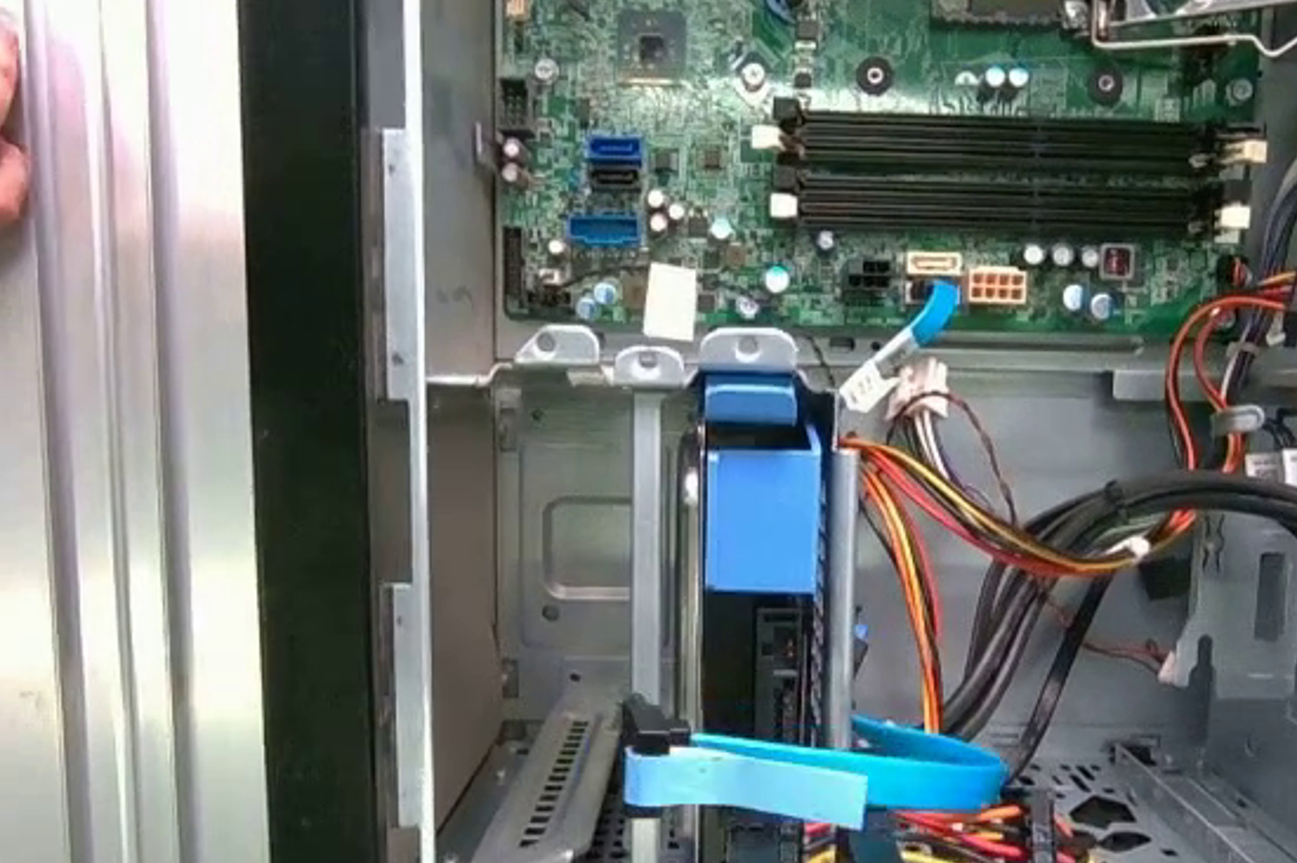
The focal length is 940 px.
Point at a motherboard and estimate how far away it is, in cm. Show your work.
Position in the image: (821, 116)
Edge pixels: (496, 118), (1251, 129)
Size in pixels = sqrt((1251 - 496)**2 + (129 - 118)**2) = 755 px
Physical size ~ 24.6 cm
Depth = focal length * physical size / size in pixels = 940 * 24.6 / 755 = 30.6 cm
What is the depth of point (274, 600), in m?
0.159
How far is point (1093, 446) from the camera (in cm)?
33.5
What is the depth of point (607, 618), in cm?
34.1
